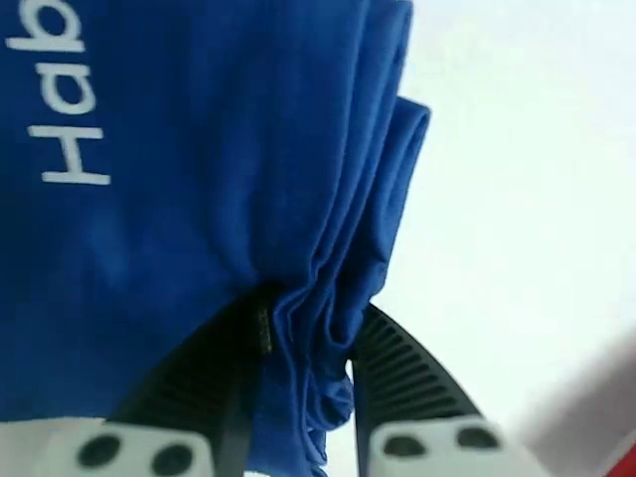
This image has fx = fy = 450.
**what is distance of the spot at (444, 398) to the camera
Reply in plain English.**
The spot at (444, 398) sits about 0.09 m away.

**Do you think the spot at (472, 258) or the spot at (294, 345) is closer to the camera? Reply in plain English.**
That would be the spot at (294, 345).

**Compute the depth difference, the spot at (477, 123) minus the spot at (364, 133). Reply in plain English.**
The spot at (477, 123) is 0.02 m farther back.

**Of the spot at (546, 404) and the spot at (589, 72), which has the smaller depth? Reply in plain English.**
It looks like the spot at (589, 72) is nearer.

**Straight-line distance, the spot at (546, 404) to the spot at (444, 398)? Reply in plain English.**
My estimate is 0.12 m.

